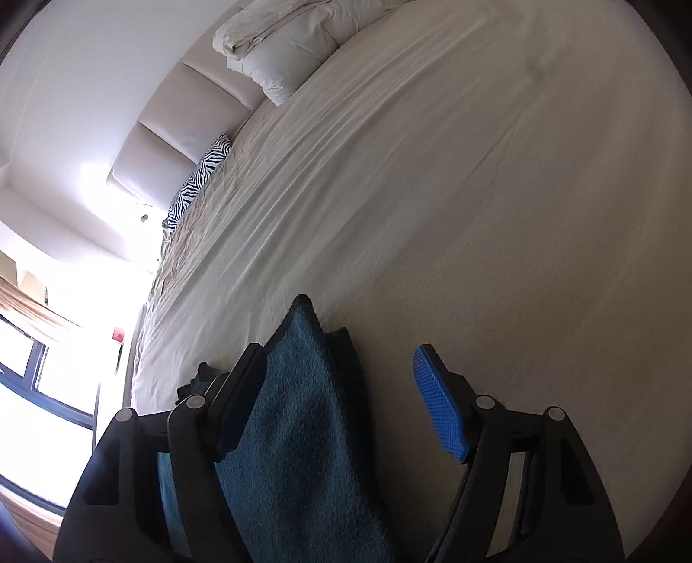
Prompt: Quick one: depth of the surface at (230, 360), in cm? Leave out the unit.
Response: 27.8

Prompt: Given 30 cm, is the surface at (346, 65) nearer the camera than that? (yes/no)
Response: no

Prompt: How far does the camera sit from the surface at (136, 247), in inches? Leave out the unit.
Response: 64.6

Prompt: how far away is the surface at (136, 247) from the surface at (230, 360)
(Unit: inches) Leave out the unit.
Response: 80.1

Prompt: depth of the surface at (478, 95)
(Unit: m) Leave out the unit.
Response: 0.180

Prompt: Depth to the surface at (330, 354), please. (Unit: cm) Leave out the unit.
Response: 16.6

